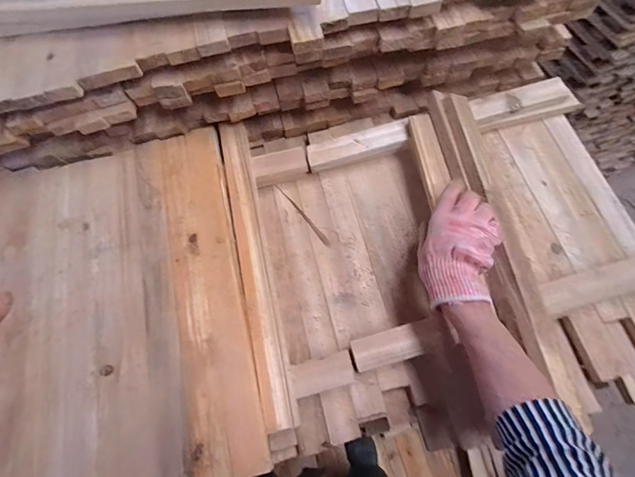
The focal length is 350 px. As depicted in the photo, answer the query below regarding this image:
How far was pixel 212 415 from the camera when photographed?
0.41 m

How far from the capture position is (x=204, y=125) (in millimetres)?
603

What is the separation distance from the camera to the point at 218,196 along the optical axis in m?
0.53

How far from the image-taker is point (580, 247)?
1.778 feet

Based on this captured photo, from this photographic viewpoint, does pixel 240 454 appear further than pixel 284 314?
No

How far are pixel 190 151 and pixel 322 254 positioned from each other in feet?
0.90

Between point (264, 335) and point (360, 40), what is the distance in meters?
0.44

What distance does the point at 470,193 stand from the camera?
47.0 cm

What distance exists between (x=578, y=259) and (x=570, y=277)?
0.07 meters

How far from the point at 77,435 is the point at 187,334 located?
6.49 inches

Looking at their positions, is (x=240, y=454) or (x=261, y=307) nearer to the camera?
(x=240, y=454)

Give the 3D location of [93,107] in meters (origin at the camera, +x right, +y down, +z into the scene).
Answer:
(-0.327, -0.191, 0.507)

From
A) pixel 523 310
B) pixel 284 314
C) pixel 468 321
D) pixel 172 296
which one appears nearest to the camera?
pixel 468 321

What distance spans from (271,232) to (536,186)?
0.46m

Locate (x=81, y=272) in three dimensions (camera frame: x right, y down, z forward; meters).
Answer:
(-0.336, 0.048, 0.494)

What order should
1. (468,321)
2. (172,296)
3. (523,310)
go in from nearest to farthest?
1. (468,321)
2. (523,310)
3. (172,296)

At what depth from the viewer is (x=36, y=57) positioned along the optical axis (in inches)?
19.07

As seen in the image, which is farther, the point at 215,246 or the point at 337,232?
the point at 337,232

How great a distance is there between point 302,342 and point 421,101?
48.1 centimetres

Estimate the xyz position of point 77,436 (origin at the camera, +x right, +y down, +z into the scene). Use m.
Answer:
(-0.287, 0.235, 0.413)

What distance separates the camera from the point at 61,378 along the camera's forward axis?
17.26 inches

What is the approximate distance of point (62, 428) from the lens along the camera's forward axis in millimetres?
419

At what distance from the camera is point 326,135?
654mm
